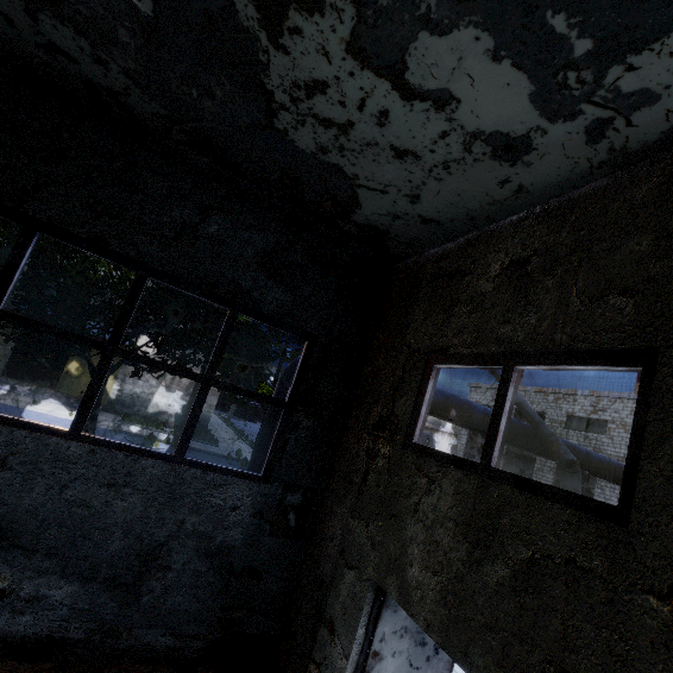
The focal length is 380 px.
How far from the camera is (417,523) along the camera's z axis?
4.16m

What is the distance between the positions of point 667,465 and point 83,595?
6.37 m

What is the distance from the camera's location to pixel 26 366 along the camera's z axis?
31.4 meters

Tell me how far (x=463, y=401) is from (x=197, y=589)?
20.7ft

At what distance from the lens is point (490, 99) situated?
3.40 metres

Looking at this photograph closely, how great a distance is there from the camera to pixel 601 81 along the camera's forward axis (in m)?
2.96

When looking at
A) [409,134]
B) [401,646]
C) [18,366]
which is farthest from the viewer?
[18,366]

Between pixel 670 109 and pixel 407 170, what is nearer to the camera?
pixel 670 109

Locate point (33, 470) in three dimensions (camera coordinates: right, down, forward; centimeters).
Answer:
(-369, 165, 466)

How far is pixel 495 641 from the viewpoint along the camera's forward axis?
2941mm

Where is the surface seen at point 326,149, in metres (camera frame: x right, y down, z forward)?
(-0.11, -2.25, 4.72)

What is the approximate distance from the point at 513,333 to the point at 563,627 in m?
2.56

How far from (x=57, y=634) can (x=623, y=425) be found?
2931 centimetres

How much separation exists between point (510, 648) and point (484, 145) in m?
4.47

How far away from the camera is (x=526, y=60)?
300cm

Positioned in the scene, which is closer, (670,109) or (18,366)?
(670,109)

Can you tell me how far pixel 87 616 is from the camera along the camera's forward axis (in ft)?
15.6

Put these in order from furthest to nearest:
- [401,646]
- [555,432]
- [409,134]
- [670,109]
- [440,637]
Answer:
[555,432] → [401,646] → [409,134] → [440,637] → [670,109]

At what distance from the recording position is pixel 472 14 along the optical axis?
112 inches

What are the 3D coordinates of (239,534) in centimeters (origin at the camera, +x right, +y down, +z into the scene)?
(-143, 297, 559)

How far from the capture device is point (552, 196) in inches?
167

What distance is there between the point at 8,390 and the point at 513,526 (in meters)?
26.6

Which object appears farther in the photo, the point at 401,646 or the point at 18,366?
the point at 18,366
